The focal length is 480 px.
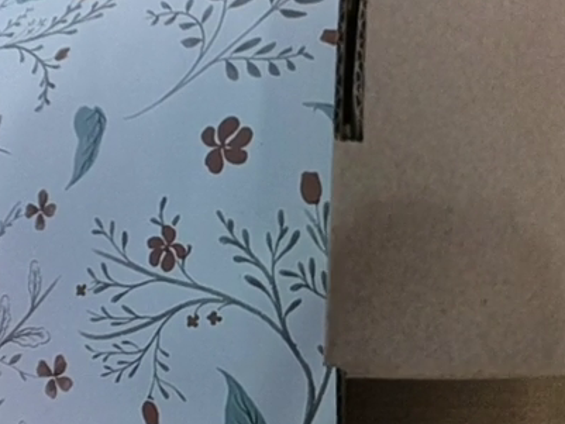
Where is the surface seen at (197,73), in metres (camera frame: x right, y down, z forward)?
(-0.028, -0.044, 0.149)

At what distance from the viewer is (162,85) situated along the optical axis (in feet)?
0.493

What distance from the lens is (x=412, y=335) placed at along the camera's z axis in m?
0.068

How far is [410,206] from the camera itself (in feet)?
0.229

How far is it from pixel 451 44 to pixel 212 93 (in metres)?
0.091

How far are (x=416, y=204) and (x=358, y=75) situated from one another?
0.075 feet

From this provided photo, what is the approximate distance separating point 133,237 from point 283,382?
0.062 metres

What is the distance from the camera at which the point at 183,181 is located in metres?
0.143

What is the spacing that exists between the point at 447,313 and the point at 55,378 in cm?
12.9

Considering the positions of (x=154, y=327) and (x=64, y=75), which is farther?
(x=64, y=75)

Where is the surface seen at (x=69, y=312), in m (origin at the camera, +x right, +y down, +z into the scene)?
(-0.069, 0.031, 0.142)

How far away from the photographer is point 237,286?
135 millimetres

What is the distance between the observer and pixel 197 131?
0.145 metres

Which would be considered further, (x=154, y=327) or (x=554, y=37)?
(x=154, y=327)

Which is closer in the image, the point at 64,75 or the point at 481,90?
the point at 481,90

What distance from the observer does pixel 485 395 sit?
110 mm

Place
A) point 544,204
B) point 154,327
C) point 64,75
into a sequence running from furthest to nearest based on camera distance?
point 64,75, point 154,327, point 544,204

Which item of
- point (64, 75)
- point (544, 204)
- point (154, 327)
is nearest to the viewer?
point (544, 204)

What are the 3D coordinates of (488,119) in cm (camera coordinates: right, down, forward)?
(3.2, -1.5, 6.9)

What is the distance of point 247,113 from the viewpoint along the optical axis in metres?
0.144

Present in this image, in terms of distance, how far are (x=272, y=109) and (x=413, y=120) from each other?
0.078m

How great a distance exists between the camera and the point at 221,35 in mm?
150
